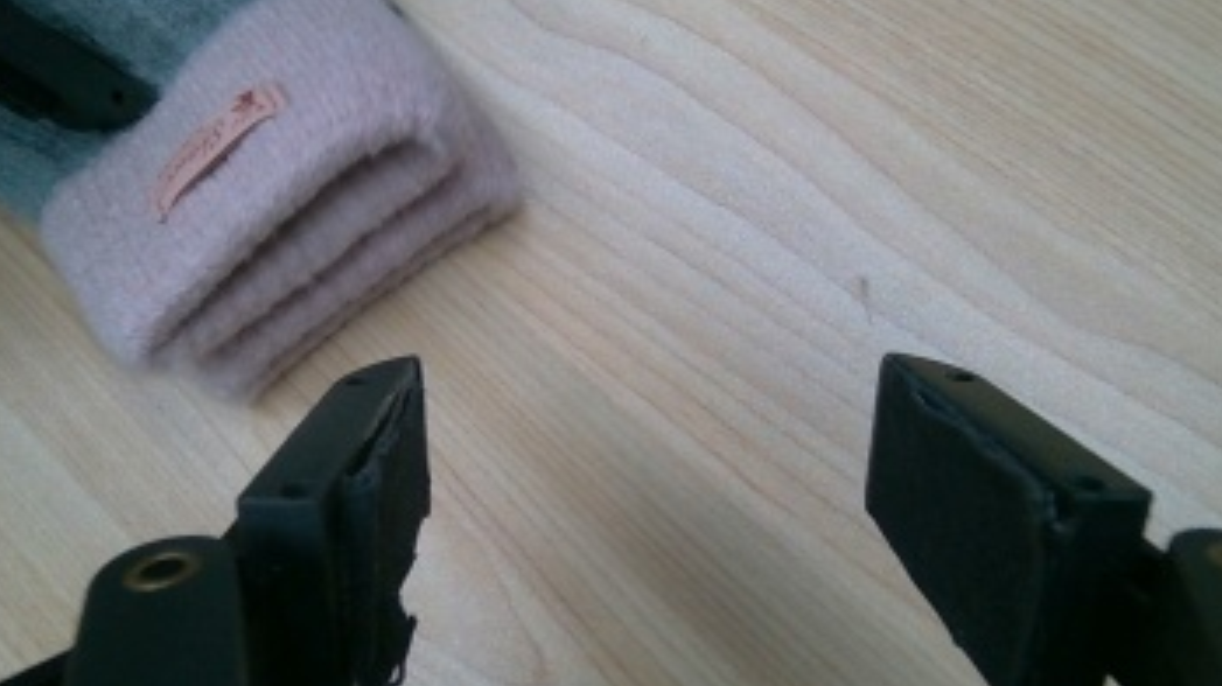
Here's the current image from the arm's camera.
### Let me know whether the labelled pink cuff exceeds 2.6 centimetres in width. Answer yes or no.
Yes

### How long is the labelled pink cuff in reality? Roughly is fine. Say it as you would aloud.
Nine centimetres

